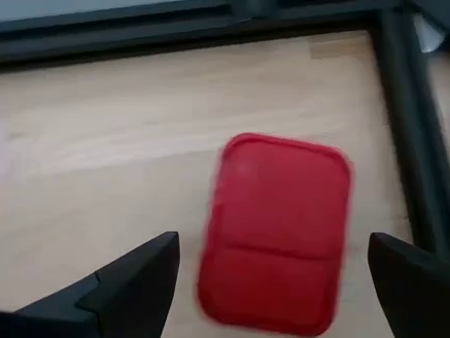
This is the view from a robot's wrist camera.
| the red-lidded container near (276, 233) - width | 4.6 centimetres |
